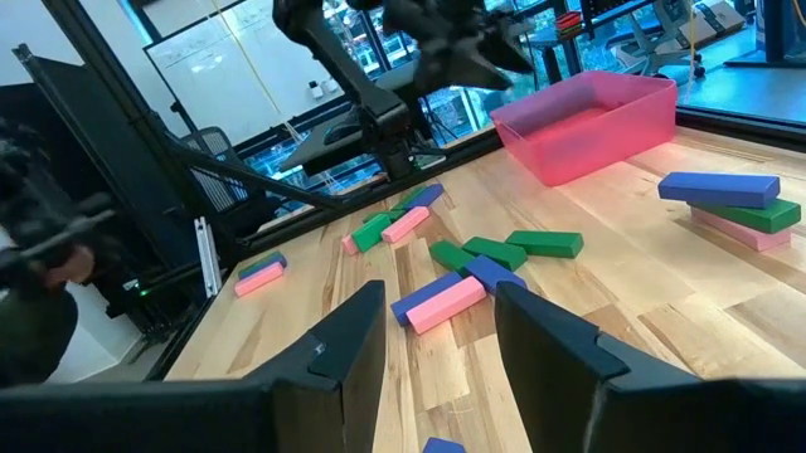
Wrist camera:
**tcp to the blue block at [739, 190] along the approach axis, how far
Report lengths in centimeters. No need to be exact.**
20 cm

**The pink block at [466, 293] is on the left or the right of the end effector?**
Right

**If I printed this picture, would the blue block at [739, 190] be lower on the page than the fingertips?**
No

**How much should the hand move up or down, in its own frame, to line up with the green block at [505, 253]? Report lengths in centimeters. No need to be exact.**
Down 11 cm

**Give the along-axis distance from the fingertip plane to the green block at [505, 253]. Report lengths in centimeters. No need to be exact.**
28 cm

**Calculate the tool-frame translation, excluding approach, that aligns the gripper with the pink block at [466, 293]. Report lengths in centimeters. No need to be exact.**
Right 4 cm, then down 14 cm

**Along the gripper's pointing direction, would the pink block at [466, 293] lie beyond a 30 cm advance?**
No

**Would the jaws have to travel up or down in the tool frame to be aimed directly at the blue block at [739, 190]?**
Down

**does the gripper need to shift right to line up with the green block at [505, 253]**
Yes

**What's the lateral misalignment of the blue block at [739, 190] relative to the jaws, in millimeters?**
Right 230 mm

